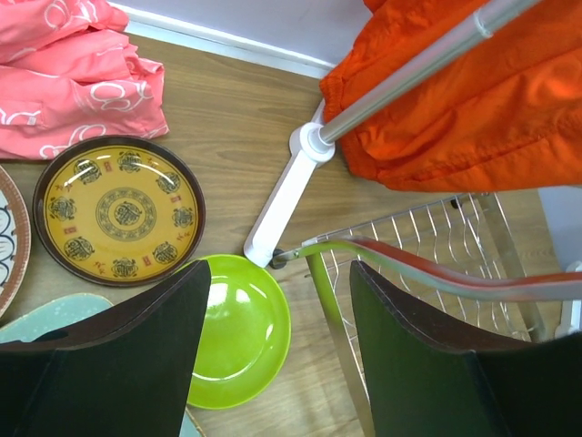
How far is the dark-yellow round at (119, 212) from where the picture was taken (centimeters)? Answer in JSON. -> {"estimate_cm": 35.0}
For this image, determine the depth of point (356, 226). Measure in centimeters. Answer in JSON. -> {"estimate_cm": 49.7}
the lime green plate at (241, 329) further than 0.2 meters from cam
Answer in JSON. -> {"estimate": true}
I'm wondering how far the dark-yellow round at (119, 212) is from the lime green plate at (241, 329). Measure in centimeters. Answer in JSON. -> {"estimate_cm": 17.3}
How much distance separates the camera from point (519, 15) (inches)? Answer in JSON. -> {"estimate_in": 10.3}
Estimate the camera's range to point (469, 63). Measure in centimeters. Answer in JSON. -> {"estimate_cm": 31.8}
